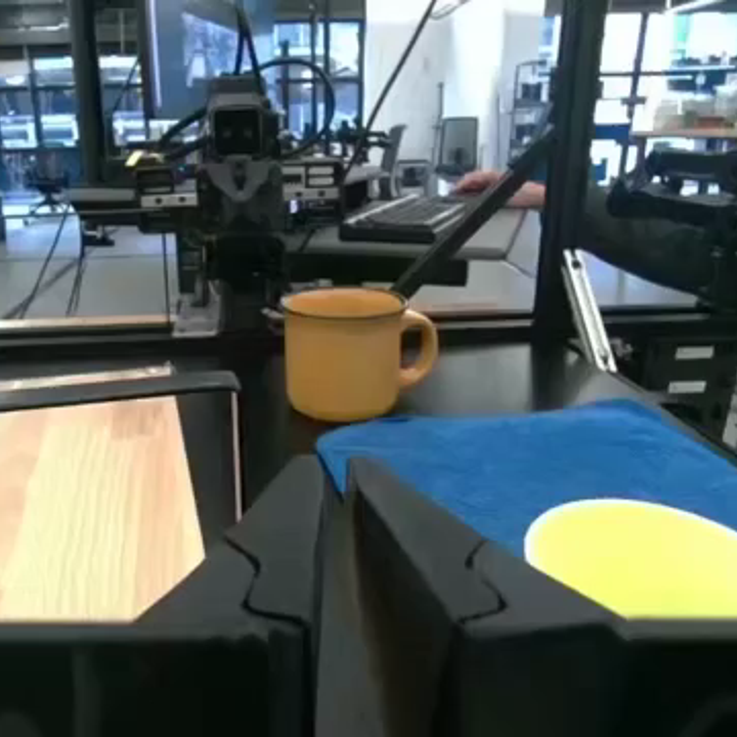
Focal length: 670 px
Would rotating the camera to the right push the blue cloth at [498, 467] further from the centre of view?
Answer:
no
Scanning the image from right to left, would you reach the amber mug at [347, 324] before or after the gripper?
Answer:
before
Should the camera swing right or left to bring the blue cloth at [498, 467] toward the centre of the view?
Answer:
right
